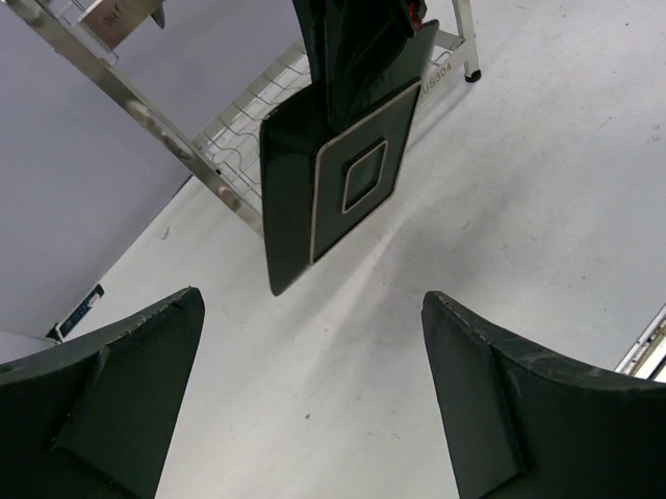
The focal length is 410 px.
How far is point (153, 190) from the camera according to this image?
2.529 ft

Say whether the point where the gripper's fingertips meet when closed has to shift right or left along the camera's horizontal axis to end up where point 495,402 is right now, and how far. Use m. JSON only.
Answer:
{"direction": "right", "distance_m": 0.041}

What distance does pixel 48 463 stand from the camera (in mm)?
71

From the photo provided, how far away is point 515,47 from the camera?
0.597 metres

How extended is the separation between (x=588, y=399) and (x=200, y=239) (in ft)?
2.262

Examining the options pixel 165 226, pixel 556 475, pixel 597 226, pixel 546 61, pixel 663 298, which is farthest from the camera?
pixel 165 226

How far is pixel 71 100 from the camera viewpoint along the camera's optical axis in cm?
61.7

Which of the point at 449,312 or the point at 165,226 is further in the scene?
the point at 165,226

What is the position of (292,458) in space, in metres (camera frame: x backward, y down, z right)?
(-0.473, 0.240, -0.038)

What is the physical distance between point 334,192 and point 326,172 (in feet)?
0.113

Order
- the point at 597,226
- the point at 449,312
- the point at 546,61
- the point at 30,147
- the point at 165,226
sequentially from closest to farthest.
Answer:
the point at 449,312 → the point at 597,226 → the point at 546,61 → the point at 30,147 → the point at 165,226

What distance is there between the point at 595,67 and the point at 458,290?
354 millimetres

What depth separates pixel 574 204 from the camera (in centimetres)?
46.5

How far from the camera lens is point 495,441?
0.084 m

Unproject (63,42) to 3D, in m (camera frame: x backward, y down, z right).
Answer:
(-0.340, -0.178, -0.220)

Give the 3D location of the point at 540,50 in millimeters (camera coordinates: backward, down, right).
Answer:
(-576, -290, 307)

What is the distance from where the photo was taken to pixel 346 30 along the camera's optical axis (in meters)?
0.246

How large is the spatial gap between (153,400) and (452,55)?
0.575 metres

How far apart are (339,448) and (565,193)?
0.393m

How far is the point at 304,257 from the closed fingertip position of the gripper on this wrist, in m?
0.225

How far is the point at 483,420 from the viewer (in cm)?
9.1

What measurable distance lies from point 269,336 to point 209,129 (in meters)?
0.382

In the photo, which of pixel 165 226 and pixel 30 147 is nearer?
pixel 30 147

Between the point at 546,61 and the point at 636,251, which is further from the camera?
the point at 546,61

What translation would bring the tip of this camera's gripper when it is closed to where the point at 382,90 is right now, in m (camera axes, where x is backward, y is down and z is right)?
(-0.154, -0.138, 0.048)

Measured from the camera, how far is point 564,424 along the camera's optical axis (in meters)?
0.060

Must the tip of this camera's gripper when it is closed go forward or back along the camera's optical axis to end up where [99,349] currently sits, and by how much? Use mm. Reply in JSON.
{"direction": "back", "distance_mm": 61}
